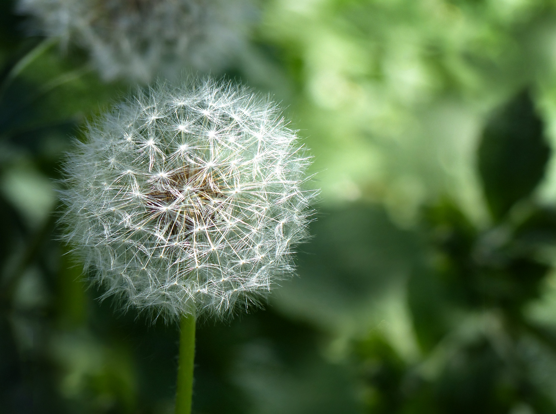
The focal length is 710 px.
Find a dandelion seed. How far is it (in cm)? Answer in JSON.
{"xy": [188, 199], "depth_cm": 13.8}
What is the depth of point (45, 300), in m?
0.204
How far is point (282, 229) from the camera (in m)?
0.145
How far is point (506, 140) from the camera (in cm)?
19.8
